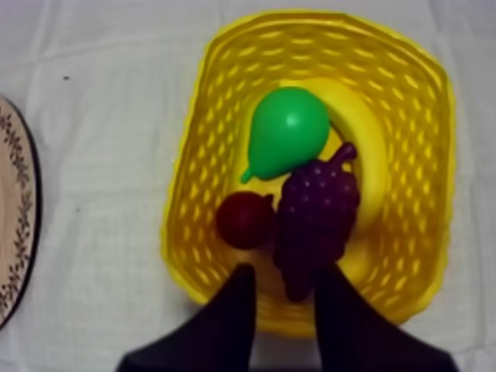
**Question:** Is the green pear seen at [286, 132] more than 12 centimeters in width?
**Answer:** No.

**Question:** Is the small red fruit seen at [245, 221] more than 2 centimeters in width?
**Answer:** Yes.

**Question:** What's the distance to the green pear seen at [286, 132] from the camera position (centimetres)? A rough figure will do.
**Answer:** Maybe 29 centimeters.

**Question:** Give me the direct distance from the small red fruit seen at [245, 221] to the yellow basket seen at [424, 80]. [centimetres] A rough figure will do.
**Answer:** Just about 17 centimeters.

